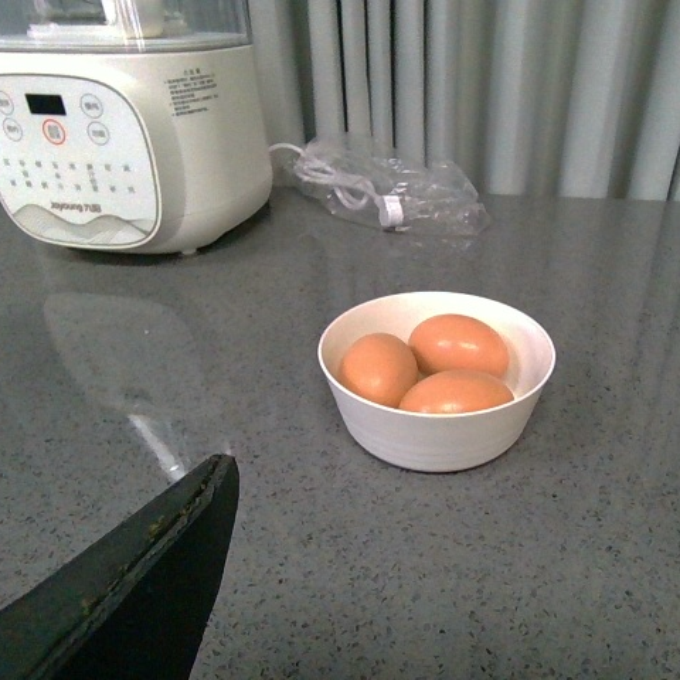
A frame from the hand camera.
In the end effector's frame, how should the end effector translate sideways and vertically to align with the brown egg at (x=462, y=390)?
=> Move 0.6 inches to the right and 3.0 inches down.
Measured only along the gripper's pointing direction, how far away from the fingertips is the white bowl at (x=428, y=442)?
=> 4.7 inches or so.
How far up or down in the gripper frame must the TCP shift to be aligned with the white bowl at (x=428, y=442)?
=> Move the gripper 3.6 inches down.
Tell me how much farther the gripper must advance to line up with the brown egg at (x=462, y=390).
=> About 5.4 inches, forward only.
